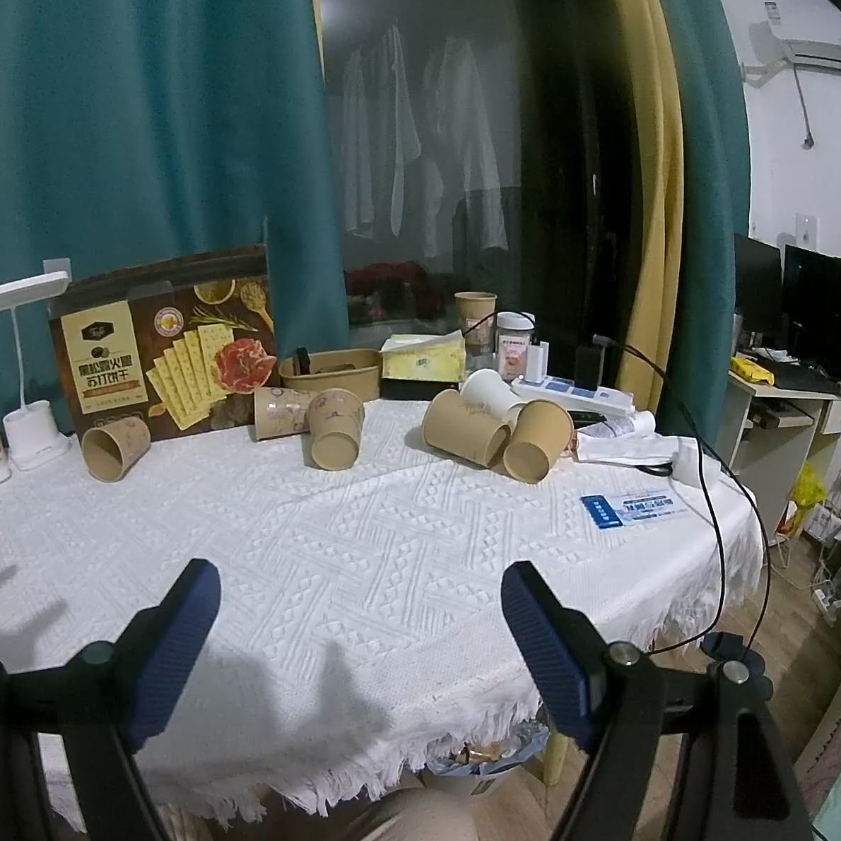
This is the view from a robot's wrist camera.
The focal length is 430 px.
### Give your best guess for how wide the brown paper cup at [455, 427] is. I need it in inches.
Looks like 2.4 in.

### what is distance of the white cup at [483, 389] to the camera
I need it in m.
0.540 m.

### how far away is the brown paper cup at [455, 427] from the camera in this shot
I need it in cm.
I'd say 47.5 cm.

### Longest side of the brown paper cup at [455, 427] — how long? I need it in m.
close to 0.095 m

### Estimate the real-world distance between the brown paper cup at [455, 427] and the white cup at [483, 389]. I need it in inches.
Roughly 3.9 in.

